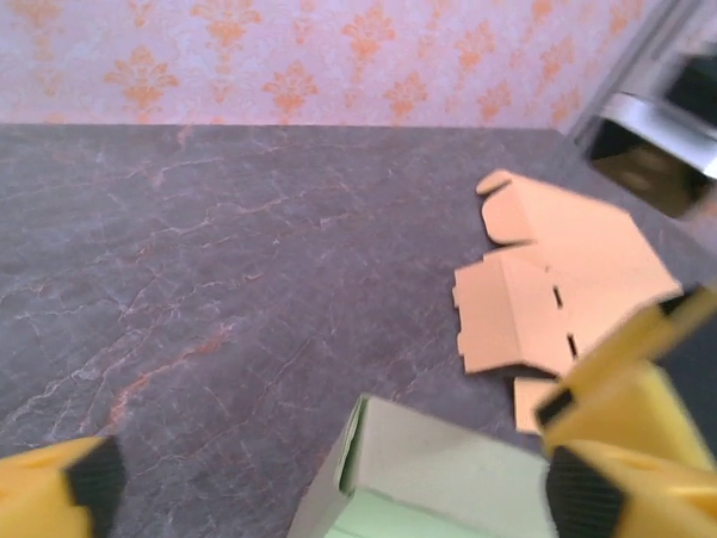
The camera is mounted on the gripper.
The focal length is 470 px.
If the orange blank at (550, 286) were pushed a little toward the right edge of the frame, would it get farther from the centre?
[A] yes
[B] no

[A]

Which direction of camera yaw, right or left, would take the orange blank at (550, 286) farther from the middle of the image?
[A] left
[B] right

[A]

